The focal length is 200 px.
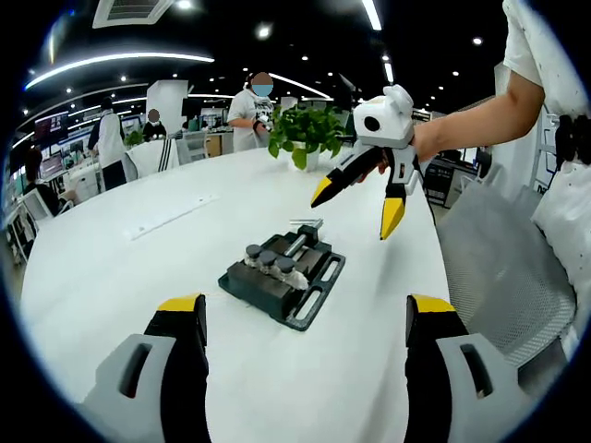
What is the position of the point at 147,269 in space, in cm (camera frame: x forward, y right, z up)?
(23.9, -26.1, -9.3)

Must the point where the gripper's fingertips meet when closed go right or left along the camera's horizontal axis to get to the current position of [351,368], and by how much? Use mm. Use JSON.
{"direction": "right", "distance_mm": 45}

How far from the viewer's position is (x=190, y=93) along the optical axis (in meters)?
4.594

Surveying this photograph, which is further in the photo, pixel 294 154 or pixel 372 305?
pixel 294 154

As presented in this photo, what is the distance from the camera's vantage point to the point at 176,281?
233 mm

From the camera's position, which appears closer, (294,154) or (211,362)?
(211,362)

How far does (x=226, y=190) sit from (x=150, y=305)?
0.453 m

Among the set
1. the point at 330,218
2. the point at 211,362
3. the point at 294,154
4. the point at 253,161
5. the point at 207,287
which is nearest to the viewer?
the point at 211,362

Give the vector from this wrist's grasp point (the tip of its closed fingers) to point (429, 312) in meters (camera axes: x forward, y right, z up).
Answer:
(-0.041, 0.060, 0.009)

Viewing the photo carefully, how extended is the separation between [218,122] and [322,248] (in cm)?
656.1

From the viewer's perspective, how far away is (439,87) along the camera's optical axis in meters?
3.795

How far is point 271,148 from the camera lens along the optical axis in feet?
2.527

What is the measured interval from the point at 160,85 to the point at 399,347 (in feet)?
21.479

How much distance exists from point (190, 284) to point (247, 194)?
36.8 cm

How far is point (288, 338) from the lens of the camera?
0.597 ft

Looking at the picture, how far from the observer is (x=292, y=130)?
0.754 metres

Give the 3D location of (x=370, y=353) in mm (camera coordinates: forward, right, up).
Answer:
(162, 73, -150)

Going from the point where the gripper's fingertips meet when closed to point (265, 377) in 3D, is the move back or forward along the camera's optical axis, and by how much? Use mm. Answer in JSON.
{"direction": "forward", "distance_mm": 21}

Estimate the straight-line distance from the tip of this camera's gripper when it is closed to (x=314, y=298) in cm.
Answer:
13.2

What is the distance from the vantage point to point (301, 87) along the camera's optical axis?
546.1 centimetres

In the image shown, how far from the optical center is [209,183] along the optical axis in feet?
2.148

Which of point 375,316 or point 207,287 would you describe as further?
point 207,287

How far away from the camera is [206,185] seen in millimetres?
637

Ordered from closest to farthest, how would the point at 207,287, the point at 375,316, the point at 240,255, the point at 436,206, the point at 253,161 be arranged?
1. the point at 375,316
2. the point at 207,287
3. the point at 240,255
4. the point at 253,161
5. the point at 436,206

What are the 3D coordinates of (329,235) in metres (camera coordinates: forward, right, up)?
(0.381, 0.051, -0.042)

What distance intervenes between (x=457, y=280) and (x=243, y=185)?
2.110ft

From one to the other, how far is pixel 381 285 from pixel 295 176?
585 mm
